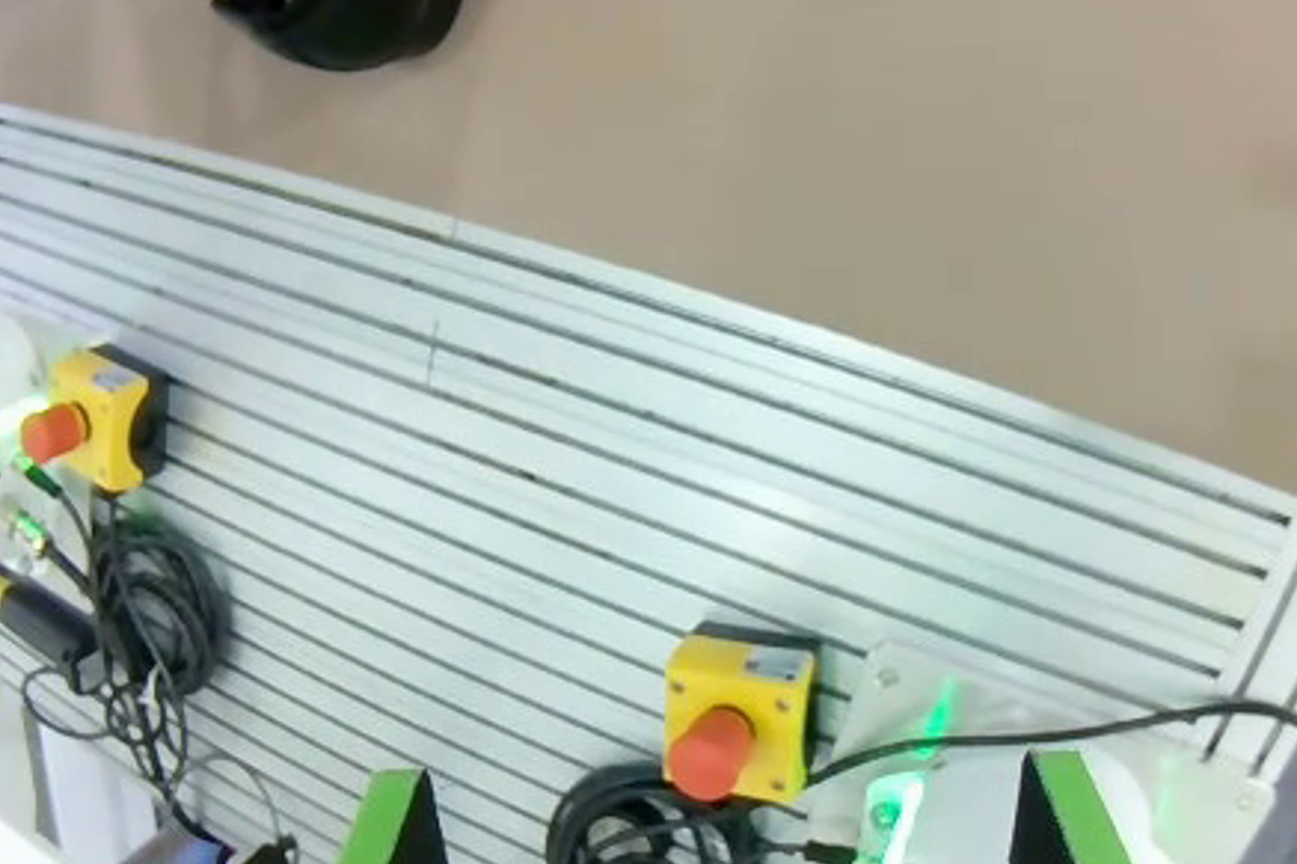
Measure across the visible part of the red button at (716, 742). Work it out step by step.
Physical span ≈ 4.9 cm
Edges: (689, 793), (734, 709)
Span in pixels = sqrt((734 - 689)^2 + (793 - 709)^2) = 95 px
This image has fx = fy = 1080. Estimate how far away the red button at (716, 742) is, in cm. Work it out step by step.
Depth = focal length * physical span / span in pixels = 1080 * 4.9 / 95 = 55.7 cm
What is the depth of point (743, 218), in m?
0.391
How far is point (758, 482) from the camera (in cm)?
57.2
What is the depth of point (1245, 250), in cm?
33.4
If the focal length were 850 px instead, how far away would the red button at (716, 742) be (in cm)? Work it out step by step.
Depth = focal length * physical span / span in pixels = 850 * 4.9 / 95 = 43.8 cm
